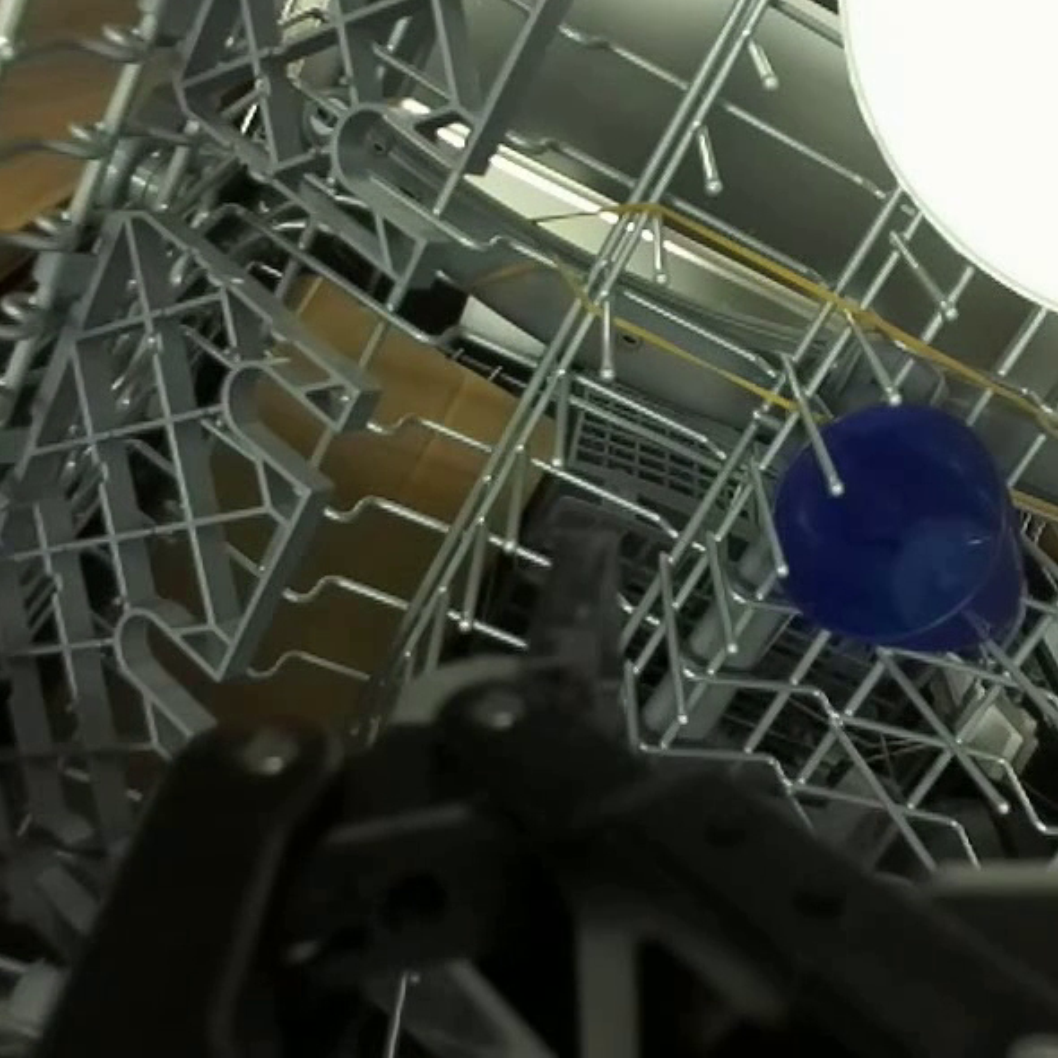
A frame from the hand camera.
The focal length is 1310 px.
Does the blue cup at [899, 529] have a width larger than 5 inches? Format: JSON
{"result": false}
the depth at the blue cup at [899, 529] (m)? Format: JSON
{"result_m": 0.411}
